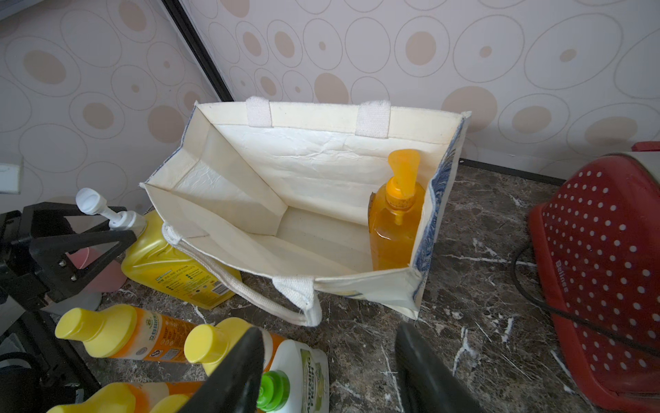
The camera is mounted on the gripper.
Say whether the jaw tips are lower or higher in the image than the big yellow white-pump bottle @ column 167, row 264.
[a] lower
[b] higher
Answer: [a] lower
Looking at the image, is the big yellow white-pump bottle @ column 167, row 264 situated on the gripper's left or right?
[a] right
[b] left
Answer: [b] left
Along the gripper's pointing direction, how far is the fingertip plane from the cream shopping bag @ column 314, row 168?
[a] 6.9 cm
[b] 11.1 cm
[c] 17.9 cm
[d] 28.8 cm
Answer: [d] 28.8 cm
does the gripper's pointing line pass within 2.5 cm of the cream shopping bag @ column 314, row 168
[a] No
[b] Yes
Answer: [a] No
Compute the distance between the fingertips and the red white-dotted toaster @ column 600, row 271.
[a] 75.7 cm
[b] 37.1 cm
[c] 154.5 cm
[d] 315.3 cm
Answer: [b] 37.1 cm
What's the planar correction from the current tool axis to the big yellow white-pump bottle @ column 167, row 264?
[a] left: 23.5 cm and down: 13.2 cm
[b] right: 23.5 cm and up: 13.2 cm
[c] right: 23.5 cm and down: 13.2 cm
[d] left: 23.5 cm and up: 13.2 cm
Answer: [a] left: 23.5 cm and down: 13.2 cm
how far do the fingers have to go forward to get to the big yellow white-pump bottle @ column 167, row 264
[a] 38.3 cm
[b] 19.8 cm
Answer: [b] 19.8 cm
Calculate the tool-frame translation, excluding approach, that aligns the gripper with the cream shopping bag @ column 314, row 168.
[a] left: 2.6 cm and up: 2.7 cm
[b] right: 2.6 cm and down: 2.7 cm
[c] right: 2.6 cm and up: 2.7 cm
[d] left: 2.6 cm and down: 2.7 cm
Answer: [d] left: 2.6 cm and down: 2.7 cm
